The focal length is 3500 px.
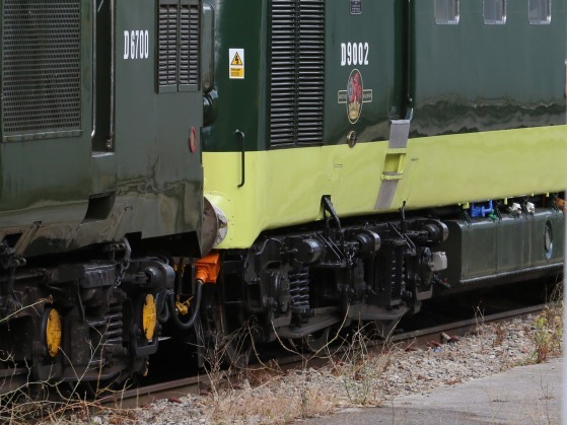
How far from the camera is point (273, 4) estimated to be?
80.6 feet

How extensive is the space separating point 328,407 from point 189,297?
2762 mm

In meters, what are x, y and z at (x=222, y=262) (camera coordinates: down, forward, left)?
(0.35, 24.36, 0.42)

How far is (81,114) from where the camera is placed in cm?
1950

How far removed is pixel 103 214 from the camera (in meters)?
20.5

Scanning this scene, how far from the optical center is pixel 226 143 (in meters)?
24.3

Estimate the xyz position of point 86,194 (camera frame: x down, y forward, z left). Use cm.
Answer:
(-10, 1963, 110)

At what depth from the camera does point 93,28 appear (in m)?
19.9

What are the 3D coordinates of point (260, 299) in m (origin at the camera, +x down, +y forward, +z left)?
(0.62, 24.75, 0.16)

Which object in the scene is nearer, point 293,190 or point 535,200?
point 293,190

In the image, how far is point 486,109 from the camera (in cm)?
2921

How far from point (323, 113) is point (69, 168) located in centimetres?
641

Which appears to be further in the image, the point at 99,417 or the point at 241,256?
the point at 241,256

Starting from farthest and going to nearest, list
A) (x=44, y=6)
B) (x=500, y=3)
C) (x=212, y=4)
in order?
(x=500, y=3), (x=212, y=4), (x=44, y=6)

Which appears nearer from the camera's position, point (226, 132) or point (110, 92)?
point (110, 92)

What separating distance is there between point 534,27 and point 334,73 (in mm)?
5206

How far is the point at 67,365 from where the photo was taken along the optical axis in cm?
2061

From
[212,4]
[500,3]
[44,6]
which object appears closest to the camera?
[44,6]

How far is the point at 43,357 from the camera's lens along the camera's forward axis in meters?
20.2

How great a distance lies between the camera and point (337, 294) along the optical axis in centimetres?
2659

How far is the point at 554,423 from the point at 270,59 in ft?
21.4

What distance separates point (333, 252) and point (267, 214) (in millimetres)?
1924

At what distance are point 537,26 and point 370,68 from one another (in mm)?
4432
